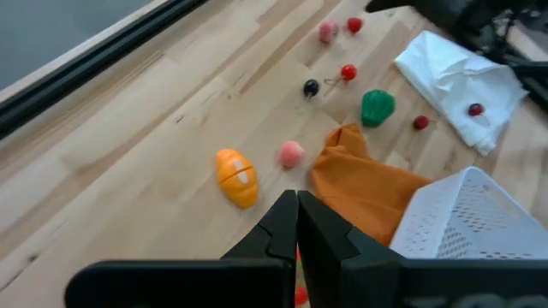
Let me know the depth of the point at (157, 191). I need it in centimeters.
Close to 30.8 centimeters.

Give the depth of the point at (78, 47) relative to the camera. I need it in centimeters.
Approximately 32.6 centimeters.

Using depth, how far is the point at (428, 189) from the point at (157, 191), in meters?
Roughly 0.341 meters.

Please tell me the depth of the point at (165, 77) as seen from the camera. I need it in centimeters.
I'd estimate 35.4 centimeters.

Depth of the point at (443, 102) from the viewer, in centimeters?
48.0 centimeters.

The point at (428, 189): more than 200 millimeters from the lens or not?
yes

